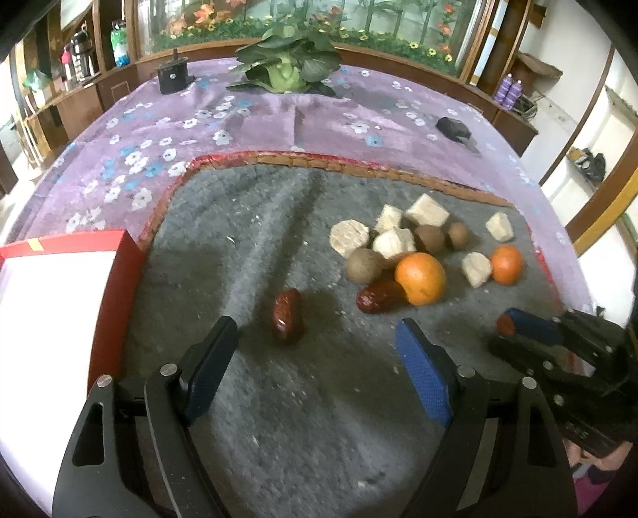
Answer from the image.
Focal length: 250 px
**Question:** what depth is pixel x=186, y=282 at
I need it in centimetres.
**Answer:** 13.5 cm.

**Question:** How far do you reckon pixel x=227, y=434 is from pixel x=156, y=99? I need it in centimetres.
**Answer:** 48.5 cm.

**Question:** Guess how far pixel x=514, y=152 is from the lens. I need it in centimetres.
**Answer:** 35.9 cm.

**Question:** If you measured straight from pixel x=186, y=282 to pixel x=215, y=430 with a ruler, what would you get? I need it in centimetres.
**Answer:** 8.8 cm.

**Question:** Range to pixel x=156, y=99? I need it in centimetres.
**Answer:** 29.5 cm.

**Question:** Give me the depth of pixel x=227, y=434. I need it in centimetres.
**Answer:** 9.2 cm.

